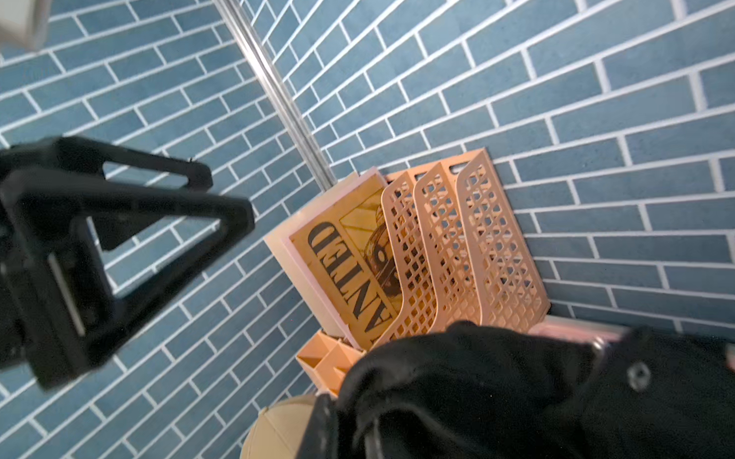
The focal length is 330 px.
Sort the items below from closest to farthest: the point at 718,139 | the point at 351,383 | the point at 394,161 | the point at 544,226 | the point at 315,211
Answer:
the point at 351,383 < the point at 718,139 < the point at 544,226 < the point at 315,211 < the point at 394,161

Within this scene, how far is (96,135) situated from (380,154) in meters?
0.513

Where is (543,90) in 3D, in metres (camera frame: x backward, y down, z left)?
(-0.409, -0.156, -0.207)

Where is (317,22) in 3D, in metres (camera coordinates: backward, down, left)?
(-0.565, -0.339, 0.088)

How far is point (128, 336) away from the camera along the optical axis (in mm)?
114

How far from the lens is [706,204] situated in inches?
15.06

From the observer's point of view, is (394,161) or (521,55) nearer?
(521,55)

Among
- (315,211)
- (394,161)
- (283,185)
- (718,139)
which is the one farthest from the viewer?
(283,185)

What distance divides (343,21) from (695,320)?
0.626 m

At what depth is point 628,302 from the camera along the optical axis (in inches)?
20.19

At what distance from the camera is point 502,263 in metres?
0.553

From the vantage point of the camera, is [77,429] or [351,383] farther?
[77,429]

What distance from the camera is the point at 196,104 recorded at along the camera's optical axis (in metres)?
0.646

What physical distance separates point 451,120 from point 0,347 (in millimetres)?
516

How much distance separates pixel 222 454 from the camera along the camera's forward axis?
66.6 centimetres

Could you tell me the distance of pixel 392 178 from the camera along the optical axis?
668 millimetres

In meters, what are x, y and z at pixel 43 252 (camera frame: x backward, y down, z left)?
(-0.096, 0.007, 0.101)

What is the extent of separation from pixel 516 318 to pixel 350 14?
21.04 inches

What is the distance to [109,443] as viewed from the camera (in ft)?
1.813

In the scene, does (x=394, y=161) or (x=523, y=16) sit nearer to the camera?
(x=523, y=16)

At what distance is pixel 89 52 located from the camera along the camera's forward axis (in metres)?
0.538

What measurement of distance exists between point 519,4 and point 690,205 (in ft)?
0.911

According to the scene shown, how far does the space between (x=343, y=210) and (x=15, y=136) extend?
538 millimetres
